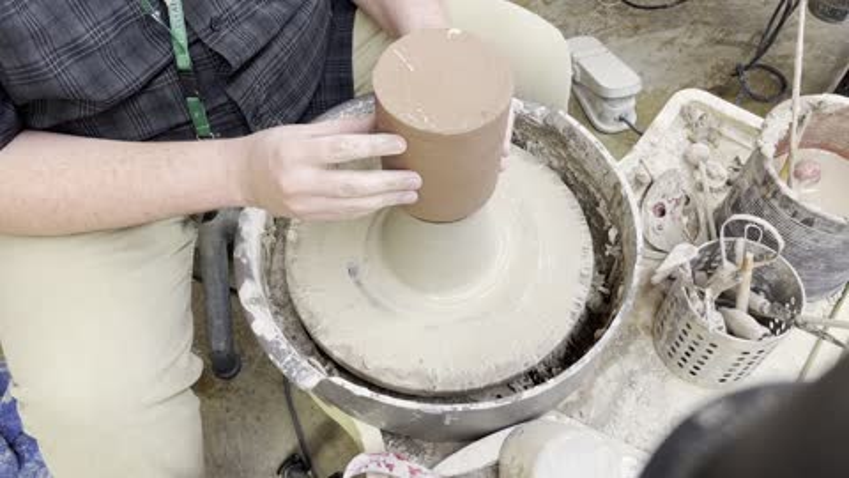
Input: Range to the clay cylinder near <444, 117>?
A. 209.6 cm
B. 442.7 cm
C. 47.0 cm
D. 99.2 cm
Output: D.
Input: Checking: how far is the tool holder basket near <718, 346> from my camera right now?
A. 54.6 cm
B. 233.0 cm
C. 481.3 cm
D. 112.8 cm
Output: D.
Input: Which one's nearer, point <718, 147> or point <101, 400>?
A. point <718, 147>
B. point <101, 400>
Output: B.
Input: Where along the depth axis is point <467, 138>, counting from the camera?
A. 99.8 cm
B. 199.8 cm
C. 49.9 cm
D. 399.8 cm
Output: A.
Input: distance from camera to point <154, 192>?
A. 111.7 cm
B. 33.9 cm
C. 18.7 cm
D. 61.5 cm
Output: A.
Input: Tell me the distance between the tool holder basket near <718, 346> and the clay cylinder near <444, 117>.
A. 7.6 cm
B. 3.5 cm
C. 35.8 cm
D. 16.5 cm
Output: C.
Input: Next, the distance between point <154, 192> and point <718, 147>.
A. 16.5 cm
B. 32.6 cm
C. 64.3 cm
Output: C.
